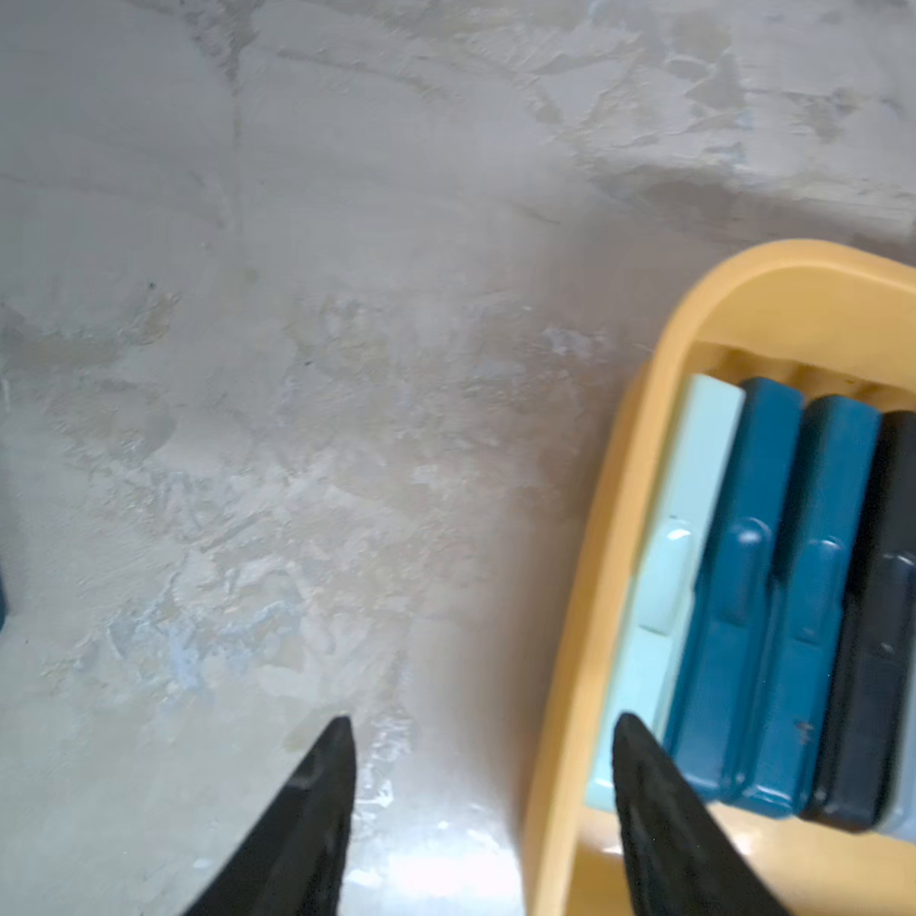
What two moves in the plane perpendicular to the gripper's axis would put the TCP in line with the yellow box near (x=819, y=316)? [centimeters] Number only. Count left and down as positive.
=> -10.2, -5.0
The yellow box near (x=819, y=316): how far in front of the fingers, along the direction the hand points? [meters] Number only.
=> 0.100
